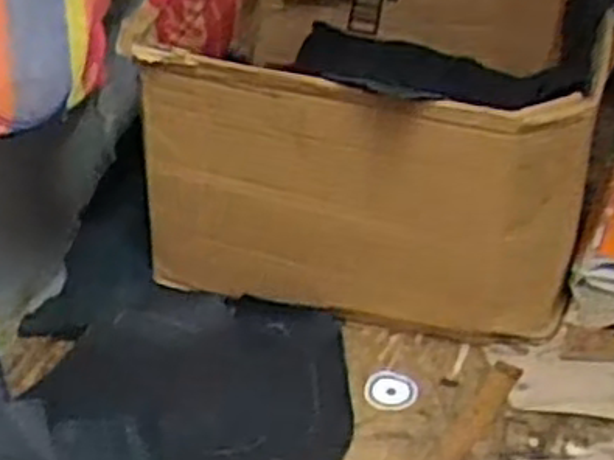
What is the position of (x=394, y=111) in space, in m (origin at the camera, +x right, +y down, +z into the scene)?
(0.059, -0.080, 0.645)

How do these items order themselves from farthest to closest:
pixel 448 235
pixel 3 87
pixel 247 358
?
1. pixel 247 358
2. pixel 448 235
3. pixel 3 87

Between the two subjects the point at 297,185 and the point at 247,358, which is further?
the point at 247,358

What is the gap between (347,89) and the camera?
0.64 m

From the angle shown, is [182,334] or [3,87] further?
[182,334]

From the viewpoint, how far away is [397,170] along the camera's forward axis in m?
0.68

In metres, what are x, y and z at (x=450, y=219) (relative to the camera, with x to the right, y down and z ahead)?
(0.105, -0.007, 0.702)

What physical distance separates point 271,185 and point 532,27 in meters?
0.42

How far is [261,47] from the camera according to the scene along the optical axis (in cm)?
100.0

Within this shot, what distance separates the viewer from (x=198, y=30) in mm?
858

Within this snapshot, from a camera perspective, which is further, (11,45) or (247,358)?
(247,358)

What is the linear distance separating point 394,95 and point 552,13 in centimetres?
43.0

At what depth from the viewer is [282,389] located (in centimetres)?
75.2

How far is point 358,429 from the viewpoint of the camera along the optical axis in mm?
708

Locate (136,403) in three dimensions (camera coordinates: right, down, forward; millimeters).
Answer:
(-129, 131, 723)

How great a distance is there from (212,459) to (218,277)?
17.4 cm

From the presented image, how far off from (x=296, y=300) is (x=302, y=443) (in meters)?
0.14

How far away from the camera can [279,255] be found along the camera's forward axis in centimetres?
76.6

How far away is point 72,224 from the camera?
0.90m

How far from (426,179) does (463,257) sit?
0.08 m

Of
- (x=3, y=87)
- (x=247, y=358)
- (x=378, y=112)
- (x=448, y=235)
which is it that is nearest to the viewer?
(x=3, y=87)

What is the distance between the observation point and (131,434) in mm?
676

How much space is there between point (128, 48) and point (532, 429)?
0.40m
